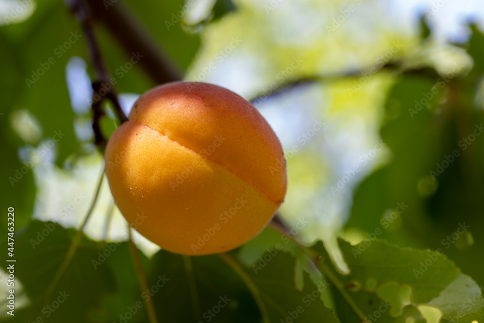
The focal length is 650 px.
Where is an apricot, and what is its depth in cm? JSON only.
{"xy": [195, 169], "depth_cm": 16.1}
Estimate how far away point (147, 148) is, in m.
0.164
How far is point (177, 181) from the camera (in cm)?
16.0
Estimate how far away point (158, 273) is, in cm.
20.4
